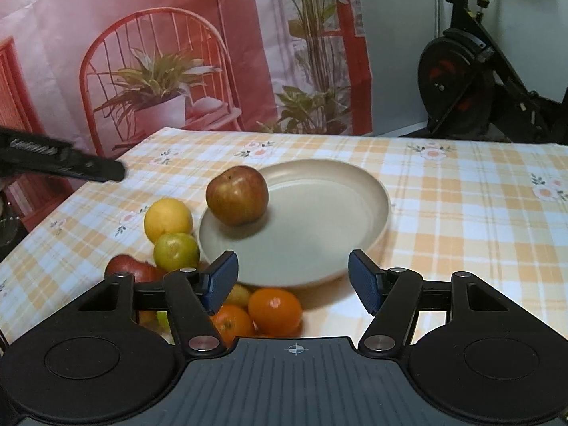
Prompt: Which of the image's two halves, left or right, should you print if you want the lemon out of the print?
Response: right

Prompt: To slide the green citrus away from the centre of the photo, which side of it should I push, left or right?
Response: right

